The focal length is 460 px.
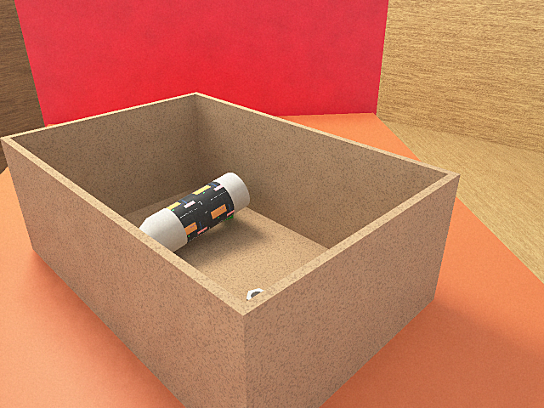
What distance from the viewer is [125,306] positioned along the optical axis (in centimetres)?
59.8

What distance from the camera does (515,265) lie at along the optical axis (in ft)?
2.692

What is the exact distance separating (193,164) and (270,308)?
0.692 metres

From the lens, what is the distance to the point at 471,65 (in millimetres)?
3828

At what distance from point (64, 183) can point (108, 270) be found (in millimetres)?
131

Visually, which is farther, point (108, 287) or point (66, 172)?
point (66, 172)

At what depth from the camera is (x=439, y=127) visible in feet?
13.750

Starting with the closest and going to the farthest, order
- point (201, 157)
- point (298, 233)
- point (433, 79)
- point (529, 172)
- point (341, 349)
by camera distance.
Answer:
point (341, 349) < point (298, 233) < point (201, 157) < point (529, 172) < point (433, 79)

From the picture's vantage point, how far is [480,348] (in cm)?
65.0

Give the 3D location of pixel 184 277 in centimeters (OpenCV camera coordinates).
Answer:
(-8.4, 7.1, 44.5)

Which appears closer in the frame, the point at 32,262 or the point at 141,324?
the point at 141,324

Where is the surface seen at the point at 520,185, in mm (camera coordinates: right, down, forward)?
(1738, -128, 3238)

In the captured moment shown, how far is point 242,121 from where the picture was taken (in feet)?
2.998

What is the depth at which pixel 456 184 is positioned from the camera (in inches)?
25.09

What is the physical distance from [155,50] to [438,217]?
1.101 meters

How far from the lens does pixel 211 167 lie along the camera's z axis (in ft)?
3.440

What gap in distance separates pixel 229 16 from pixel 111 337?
106.4 cm

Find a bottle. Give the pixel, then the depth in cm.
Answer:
(197,212), 82.8 cm
